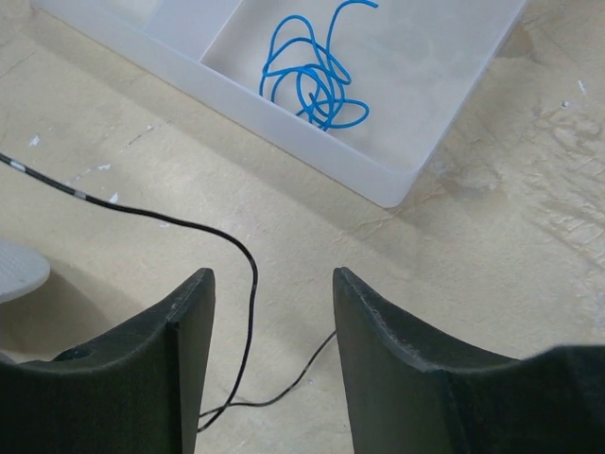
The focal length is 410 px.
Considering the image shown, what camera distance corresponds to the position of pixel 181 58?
18.6 centimetres

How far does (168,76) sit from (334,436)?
21.1 cm

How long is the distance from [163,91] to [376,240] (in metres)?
0.156

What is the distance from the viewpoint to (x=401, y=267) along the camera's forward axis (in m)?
0.213

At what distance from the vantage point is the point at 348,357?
116 mm

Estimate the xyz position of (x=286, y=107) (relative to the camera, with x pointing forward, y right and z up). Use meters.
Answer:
(0.231, -0.009, 0.067)

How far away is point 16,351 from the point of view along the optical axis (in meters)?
0.226

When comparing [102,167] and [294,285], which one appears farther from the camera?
[102,167]

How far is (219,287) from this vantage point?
221 millimetres

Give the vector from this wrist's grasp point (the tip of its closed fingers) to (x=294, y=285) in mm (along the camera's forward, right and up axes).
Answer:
(68, 6, -13)

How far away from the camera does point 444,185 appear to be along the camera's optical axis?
0.716ft

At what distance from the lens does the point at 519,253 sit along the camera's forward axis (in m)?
0.208

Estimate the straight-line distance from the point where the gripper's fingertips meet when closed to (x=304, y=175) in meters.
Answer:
0.092

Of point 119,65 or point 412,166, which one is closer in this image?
point 412,166

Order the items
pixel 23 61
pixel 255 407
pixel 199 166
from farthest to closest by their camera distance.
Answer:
pixel 23 61 > pixel 199 166 > pixel 255 407

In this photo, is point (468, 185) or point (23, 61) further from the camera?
point (23, 61)

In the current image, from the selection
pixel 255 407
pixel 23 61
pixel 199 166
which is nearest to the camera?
pixel 255 407

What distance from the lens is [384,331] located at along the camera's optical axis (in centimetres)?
8.8

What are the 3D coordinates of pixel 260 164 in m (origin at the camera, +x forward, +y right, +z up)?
(0.231, -0.024, 0.035)

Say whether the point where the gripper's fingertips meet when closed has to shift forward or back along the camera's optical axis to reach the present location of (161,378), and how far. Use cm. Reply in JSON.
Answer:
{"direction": "back", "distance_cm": 7.2}

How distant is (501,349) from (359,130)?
13.0 centimetres

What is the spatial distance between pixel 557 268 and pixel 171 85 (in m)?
0.233

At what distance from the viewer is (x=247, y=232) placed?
22.5 centimetres

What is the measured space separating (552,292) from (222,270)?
16.5 cm

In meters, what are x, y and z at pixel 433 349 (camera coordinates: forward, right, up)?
(0.077, 0.024, -0.023)

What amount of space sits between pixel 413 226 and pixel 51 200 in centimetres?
21.4

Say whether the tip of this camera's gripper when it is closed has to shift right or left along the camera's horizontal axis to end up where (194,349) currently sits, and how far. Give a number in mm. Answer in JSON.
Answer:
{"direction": "left", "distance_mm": 17}
